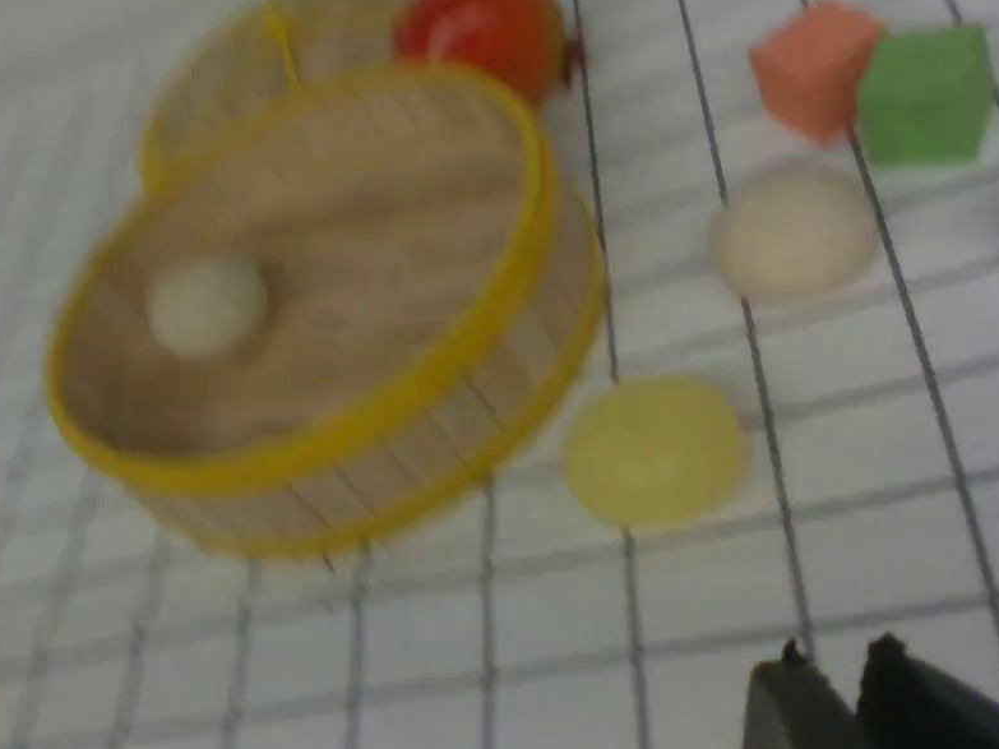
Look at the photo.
* **width of the yellow bun in scene:** 5.7 cm
